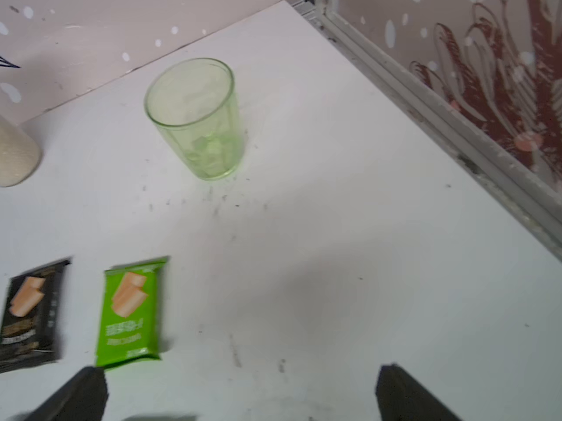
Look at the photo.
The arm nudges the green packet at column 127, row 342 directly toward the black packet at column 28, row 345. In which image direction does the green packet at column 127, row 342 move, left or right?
left
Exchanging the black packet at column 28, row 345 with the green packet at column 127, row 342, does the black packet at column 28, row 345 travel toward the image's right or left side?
right
